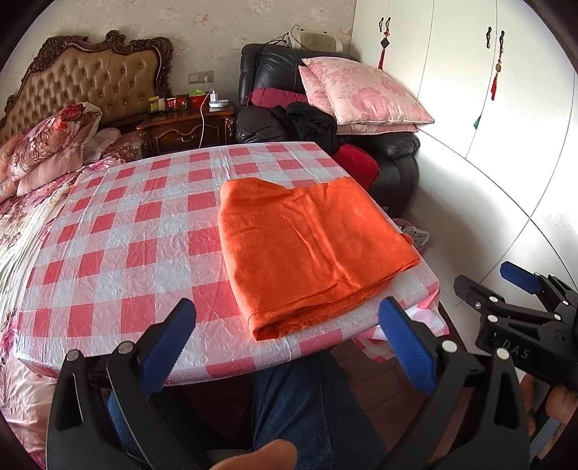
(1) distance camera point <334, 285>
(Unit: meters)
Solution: Estimated at 0.267 m.
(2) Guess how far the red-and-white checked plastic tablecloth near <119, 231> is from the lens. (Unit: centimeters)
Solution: Somewhere near 33.6 cm.
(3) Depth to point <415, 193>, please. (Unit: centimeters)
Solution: Depth: 106.3 cm.
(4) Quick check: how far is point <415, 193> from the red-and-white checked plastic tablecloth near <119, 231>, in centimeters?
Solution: Looks like 127.2 cm.
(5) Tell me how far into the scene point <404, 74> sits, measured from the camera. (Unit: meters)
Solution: Depth: 0.876 m.
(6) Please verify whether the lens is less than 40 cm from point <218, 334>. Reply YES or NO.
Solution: YES.
